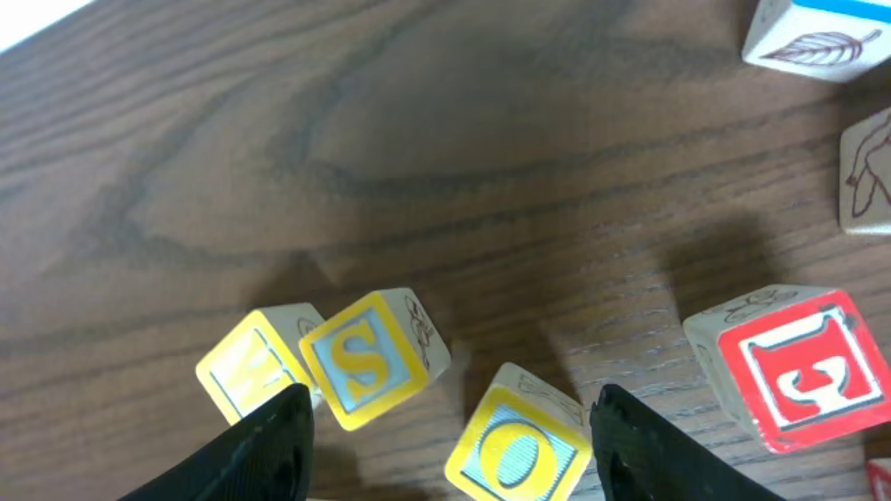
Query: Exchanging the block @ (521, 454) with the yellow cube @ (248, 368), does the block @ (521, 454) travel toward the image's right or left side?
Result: Left.
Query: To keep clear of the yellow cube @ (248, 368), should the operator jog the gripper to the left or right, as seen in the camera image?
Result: Right.
